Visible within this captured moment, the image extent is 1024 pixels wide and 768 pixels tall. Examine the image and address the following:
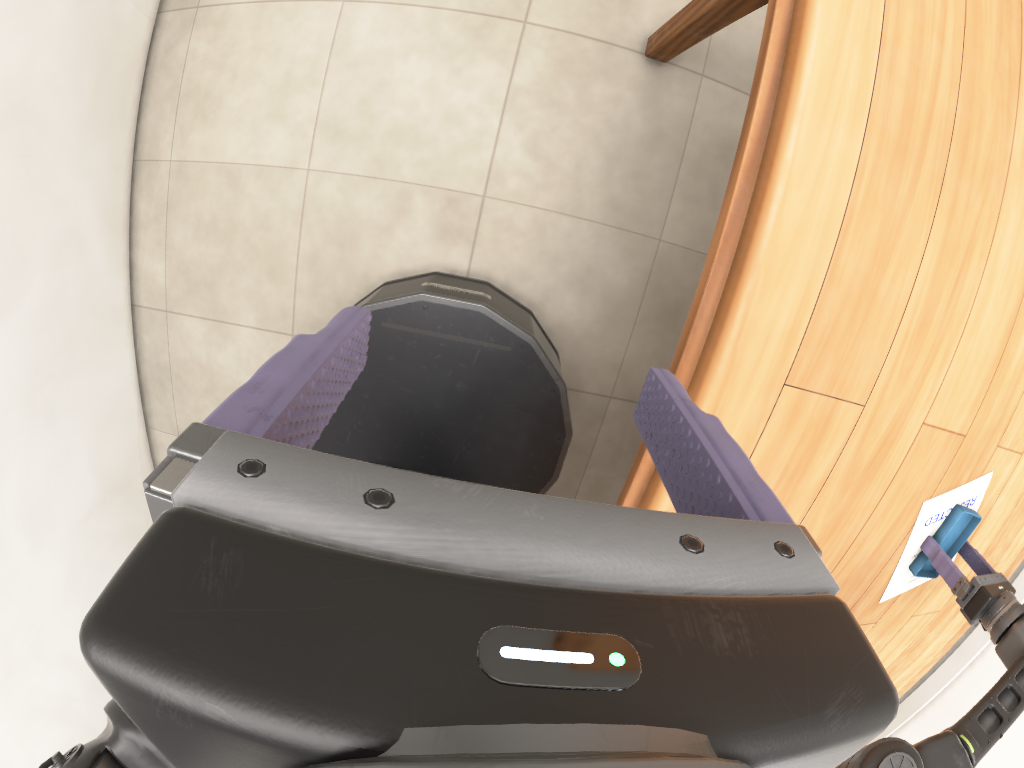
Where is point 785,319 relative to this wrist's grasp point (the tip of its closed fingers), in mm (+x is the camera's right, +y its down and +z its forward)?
(238, -49, 179)

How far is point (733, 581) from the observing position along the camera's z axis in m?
0.065

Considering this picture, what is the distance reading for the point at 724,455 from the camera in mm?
127

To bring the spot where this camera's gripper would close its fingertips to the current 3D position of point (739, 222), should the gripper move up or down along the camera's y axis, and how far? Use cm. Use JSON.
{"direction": "up", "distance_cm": 13.0}

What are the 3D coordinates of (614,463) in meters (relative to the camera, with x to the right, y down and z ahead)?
(0.288, 0.224, 1.312)

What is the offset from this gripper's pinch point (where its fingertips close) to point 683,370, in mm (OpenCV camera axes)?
(158, -5, 232)

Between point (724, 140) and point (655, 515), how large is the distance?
115.3 cm

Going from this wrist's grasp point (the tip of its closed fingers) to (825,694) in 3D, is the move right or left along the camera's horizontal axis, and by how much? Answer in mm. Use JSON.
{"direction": "right", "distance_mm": 43}

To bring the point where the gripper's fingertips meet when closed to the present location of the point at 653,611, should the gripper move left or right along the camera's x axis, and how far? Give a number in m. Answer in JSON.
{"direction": "right", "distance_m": 0.020}

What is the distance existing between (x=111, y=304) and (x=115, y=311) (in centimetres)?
3.0

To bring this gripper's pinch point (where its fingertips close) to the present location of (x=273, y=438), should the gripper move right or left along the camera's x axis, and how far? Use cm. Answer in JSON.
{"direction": "left", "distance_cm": 5.1}

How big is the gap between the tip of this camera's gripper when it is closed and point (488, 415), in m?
0.774

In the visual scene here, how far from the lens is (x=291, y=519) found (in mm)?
58

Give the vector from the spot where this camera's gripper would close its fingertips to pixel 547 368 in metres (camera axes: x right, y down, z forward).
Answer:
(0.070, -0.022, 0.729)

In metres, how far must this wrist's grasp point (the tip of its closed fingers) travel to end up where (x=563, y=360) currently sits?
1.002

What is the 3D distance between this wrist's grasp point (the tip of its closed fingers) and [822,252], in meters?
0.325

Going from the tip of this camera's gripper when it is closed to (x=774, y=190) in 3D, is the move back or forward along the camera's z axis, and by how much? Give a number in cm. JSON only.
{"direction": "forward", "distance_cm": 13.6}

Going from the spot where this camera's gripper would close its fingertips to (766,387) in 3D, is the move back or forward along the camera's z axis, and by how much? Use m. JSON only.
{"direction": "forward", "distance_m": 0.206}

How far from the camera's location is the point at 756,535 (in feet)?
0.253

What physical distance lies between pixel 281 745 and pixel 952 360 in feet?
2.083
